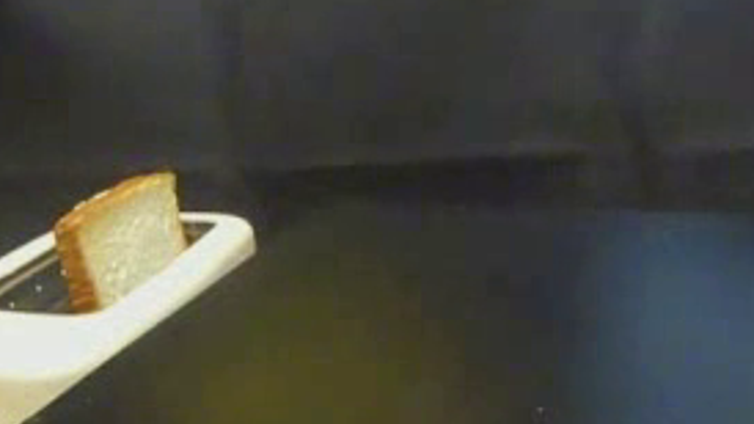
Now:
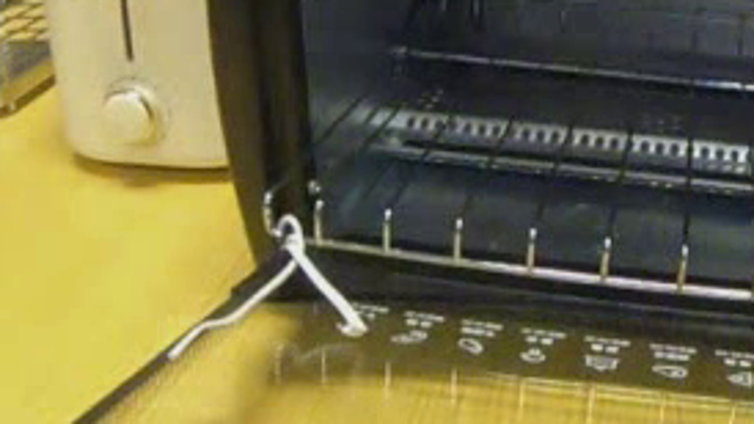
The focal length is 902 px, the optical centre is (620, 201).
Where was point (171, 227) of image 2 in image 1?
out of view
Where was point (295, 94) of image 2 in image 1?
out of view
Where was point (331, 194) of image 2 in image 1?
out of view
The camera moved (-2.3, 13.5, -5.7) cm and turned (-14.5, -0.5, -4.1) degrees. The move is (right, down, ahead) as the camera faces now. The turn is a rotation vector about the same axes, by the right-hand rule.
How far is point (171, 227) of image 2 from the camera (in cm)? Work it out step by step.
Same point in image 1: out of view, so can't triangulate
Depth by eye ~ 35.2 cm
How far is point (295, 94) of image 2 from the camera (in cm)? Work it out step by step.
Same point in image 1: out of view, so can't triangulate
Depth by eye ~ 26.0 cm
